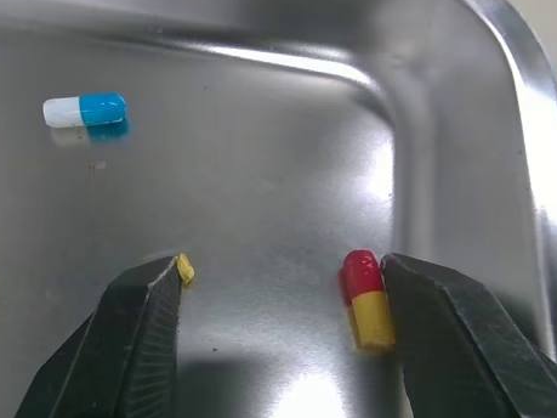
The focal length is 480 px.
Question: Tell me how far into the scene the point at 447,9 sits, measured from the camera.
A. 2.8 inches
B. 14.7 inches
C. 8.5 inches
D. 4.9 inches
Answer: D.

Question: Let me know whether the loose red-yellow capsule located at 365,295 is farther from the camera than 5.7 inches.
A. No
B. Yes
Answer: A.

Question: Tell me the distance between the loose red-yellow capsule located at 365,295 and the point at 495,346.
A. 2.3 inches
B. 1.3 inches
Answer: B.

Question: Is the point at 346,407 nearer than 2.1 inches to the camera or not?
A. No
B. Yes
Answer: A.

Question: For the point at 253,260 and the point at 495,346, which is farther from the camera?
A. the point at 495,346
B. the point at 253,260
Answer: B.

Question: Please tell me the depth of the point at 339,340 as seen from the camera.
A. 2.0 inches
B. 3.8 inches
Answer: B.

